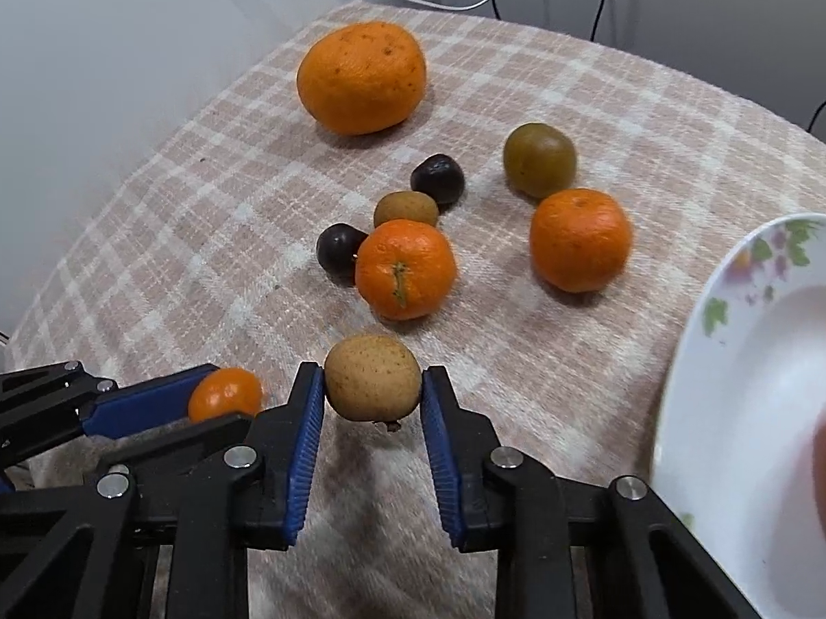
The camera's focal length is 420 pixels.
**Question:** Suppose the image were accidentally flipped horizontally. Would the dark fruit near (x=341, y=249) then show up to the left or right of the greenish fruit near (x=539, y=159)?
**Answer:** right

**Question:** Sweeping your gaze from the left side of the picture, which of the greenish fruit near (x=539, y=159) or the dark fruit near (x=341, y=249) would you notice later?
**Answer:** the greenish fruit

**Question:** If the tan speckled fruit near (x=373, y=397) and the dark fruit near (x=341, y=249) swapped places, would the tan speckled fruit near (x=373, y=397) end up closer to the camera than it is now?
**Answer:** no

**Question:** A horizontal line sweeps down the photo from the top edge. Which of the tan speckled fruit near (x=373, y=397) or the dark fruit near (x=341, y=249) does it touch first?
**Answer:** the dark fruit

